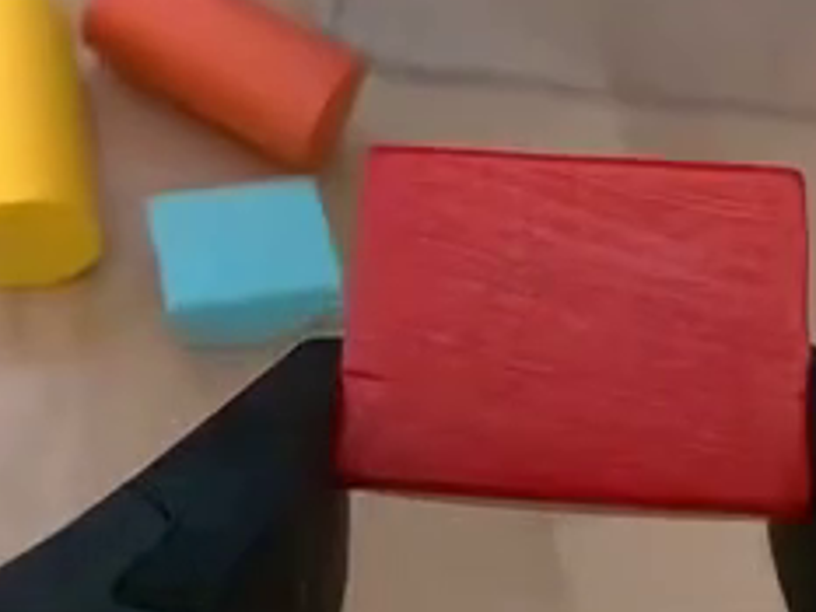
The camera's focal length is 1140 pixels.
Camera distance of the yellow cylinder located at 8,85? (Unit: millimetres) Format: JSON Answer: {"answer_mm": 228}
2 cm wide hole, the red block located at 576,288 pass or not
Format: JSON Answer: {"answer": false}
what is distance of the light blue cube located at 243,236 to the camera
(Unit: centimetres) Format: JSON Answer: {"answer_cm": 23.3}
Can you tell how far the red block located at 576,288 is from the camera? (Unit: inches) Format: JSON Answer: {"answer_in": 3.7}
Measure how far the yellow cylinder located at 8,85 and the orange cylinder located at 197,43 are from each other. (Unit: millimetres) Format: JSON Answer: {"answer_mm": 43}
